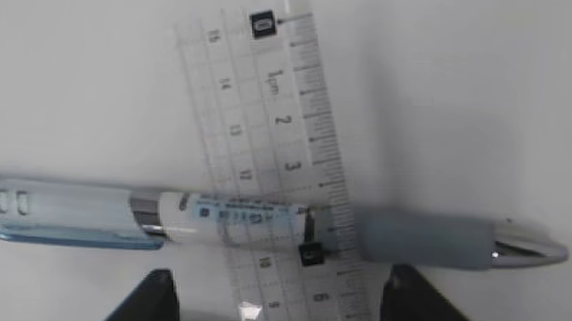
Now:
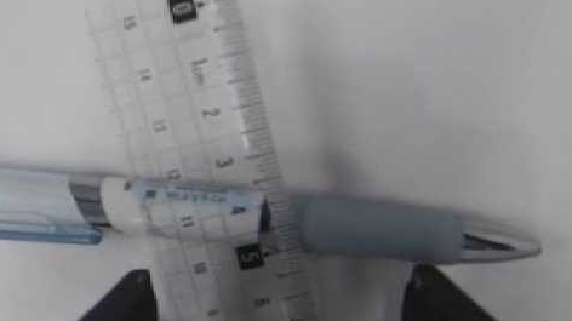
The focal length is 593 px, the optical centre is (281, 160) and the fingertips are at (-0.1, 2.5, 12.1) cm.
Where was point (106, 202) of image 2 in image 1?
[162, 215]
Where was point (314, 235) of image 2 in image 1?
[371, 241]
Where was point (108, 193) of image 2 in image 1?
[164, 206]
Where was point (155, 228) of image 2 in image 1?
[209, 236]
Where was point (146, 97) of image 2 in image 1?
[224, 103]
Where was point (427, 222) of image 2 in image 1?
[463, 230]
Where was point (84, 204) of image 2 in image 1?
[141, 216]
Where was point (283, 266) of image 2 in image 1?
[340, 265]
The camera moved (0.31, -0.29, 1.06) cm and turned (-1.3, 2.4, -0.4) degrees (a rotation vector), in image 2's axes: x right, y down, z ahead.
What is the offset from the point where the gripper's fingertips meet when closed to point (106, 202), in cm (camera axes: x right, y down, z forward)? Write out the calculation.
Match in image 1: (162, 215)
Lens distortion: small
Corrected for the turn = (162, 215) rotated by (1.3, -2.4, 0.4) degrees = (136, 201)
Parallax in x = 136 − 106 = 30 px
Pixels from centre = 136 − 281 = -145 px
Depth = (focal length × move right − pixels from centre × move ahead) ÷ parallax = (593 × 0.31 − (-145) × 1.06) ÷ 30 = (183.83 − (-153.7)) ÷ 30 = 337.53 ÷ 30 = 11.3 cm
Right of the camera = (x − centre x) × depth ÷ focal length = (106 − 281) × 11.3 ÷ 593 = -3.3 cm
Down from the camera = (y − centre y) × depth ÷ focal length = (202 − 160) × 11.3 ÷ 593 = 0.8 cm
From the fingertips = (right, down, depth) − fingertips = (-3.3, 0.8, 11.3) − (-0.1, 2.5, 12.1) = (-3.2, -1.7, -0.8) cm
Is that point where the fingertips would close? no
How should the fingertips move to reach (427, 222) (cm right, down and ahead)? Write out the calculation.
Match in image 1: (463, 230)
Lens distortion: small
Corrected for the turn = (463, 230) rotated by (1.3, -2.4, 0.4) degrees = (435, 217)
Parallax in x = 435 − 427 = 8 px, too small to triangulate
Depth ≈ 11.7 cm
Right of the camera = (x − centre x) × depth ÷ focal length = (427 − 281) × 11.7 ÷ 593 = 2.9 cm
Down from the camera = (y − centre y) × depth ÷ focal length = (222 − 160) × 11.7 ÷ 593 = 1.2 cm
From the fingertips = (right, down, depth) − fingertips = (2.9, 1.2, 11.7) − (-0.1, 2.5, 12.1) = (3.0, -1.3, -0.4) cm
Is that point where the fingertips would close? maybe
